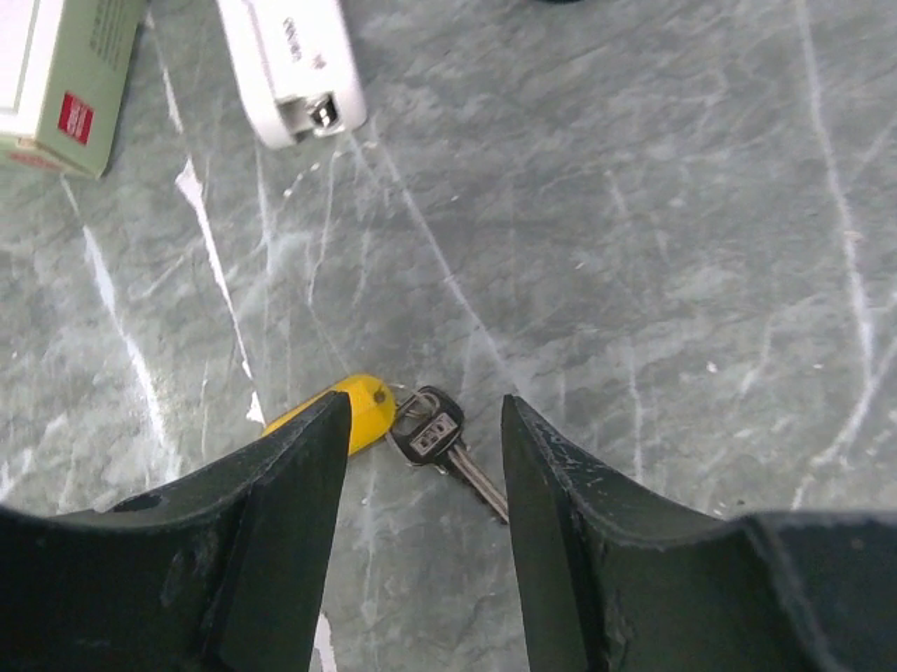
Q1. A tight bounding box around the yellow-tagged key at pixel (372, 399) must grow to also include the red tag at pixel (76, 115). Which side edge has to be pushed outward, the right or left one?
A1. left

Q2. Seen by the camera, which item is not farther right, the red tag at pixel (76, 115) or the yellow-tagged key at pixel (372, 399)?
A2. the red tag

